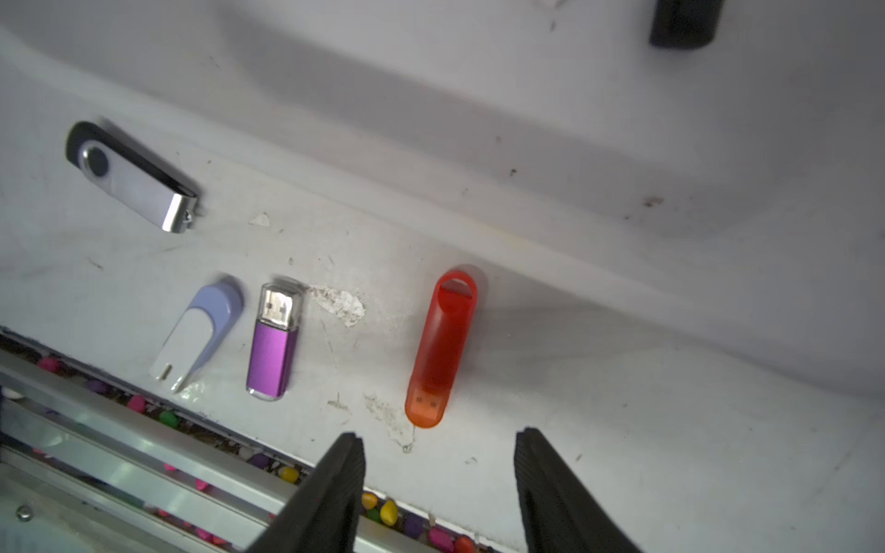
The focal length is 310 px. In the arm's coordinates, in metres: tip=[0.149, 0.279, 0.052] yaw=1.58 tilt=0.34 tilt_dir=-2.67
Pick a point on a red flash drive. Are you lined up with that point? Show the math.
Red flash drive: pixel (443, 350)
Spot straight below the gripper: (452, 390)
Error right in the picture ≈ -0.003 m
Error up in the picture ≈ 0.016 m
Picture right, in the arm's axes = (cos(yaw), sin(yaw)) = (cos(1.58), sin(1.58)) = (-0.009, 1.000)
Picture up, in the arm's axes = (-sin(yaw), cos(yaw)) = (-1.000, -0.009)
Move = error right × picture right + error up × picture up = -0.003 × (-0.009, 1.000) + 0.016 × (-1.000, -0.009) = (-0.016, -0.003) m
Goal = tip + move = (0.149, 0.279) + (-0.016, -0.003) = (0.133, 0.276) m
Length of the move = √((-0.016)² + (-0.003)²) = 0.016 m
Lined up (within 0.02 m)? 0.016 < 0.02, so yes
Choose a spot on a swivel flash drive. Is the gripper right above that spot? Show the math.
Swivel flash drive: pixel (132, 176)
Spot straight below the gripper: (452, 390)
Error right in the picture ≈ -0.132 m
Error up in the picture ≈ 0.080 m
Picture right, in the arm's axes = (cos(yaw), sin(yaw)) = (cos(1.58), sin(1.58)) = (-0.009, 1.000)
Picture up, in the arm's axes = (-sin(yaw), cos(yaw)) = (-1.000, -0.009)
Move = error right × picture right + error up × picture up = -0.132 × (-0.009, 1.000) + 0.080 × (-1.000, -0.009) = (-0.079, -0.133) m
Goal = tip + move = (0.149, 0.279) + (-0.079, -0.133) = (0.070, 0.146) m
Length of the move = √((-0.079)² + (-0.133)²) = 0.155 m
Lined up (within 0.02 m)? 0.155 ≥ 0.02, so no
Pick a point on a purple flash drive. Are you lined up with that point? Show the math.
Purple flash drive: pixel (274, 345)
Spot straight below the gripper: (452, 390)
Error right in the picture ≈ -0.078 m
Error up in the picture ≈ 0.013 m
Picture right, in the arm's axes = (cos(yaw), sin(yaw)) = (cos(1.58), sin(1.58)) = (-0.009, 1.000)
Picture up, in the arm's axes = (-sin(yaw), cos(yaw)) = (-1.000, -0.009)
Move = error right × picture right + error up × picture up = -0.078 × (-0.009, 1.000) + 0.013 × (-1.000, -0.009) = (-0.012, -0.078) m
Goal = tip + move = (0.149, 0.279) + (-0.012, -0.078) = (0.137, 0.201) m
Length of the move = √((-0.012)² + (-0.078)²) = 0.079 m
Lined up (within 0.02 m)? 0.079 ≥ 0.02, so no
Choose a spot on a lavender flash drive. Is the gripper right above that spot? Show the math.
Lavender flash drive: pixel (196, 336)
Spot straight below the gripper: (452, 390)
Error right in the picture ≈ -0.114 m
Error up in the picture ≈ 0.016 m
Picture right, in the arm's axes = (cos(yaw), sin(yaw)) = (cos(1.58), sin(1.58)) = (-0.009, 1.000)
Picture up, in the arm's axes = (-sin(yaw), cos(yaw)) = (-1.000, -0.009)
Move = error right × picture right + error up × picture up = -0.114 × (-0.009, 1.000) + 0.016 × (-1.000, -0.009) = (-0.015, -0.114) m
Goal = tip + move = (0.149, 0.279) + (-0.015, -0.114) = (0.134, 0.165) m
Length of the move = √((-0.015)² + (-0.114)²) = 0.115 m
Lined up (within 0.02 m)? 0.115 ≥ 0.02, so no
